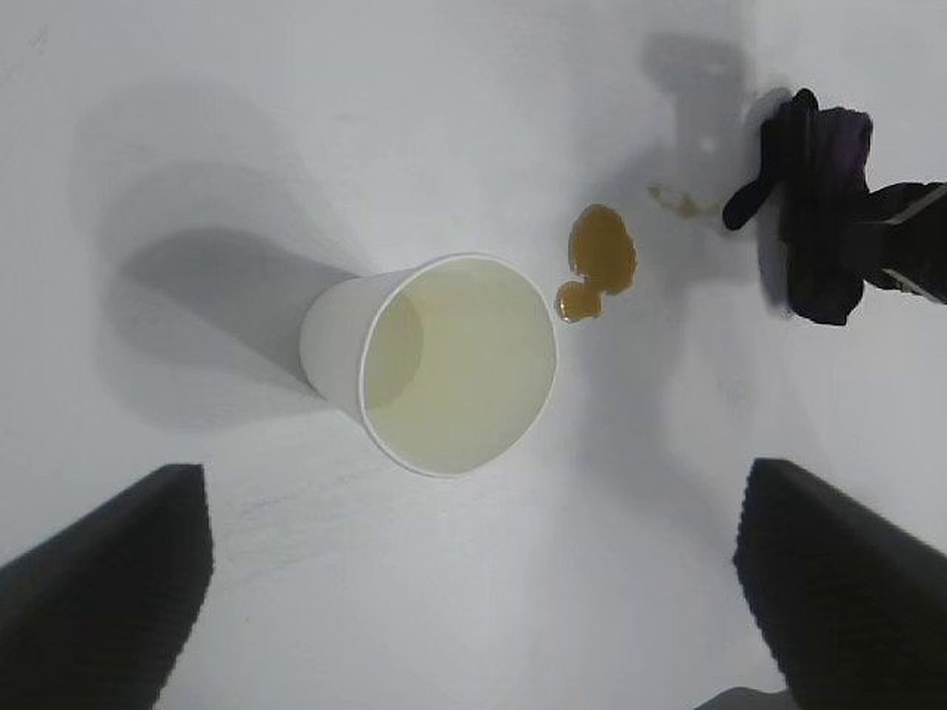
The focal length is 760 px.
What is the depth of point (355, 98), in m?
0.29
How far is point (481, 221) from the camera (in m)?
0.33
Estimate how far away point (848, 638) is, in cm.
9.4
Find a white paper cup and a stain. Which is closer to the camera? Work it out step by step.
White paper cup: pixel (435, 354), depth ≈ 31.5 cm
Stain: pixel (602, 258), depth ≈ 36.6 cm
Depths: 31.5 < 36.6
Closer: white paper cup
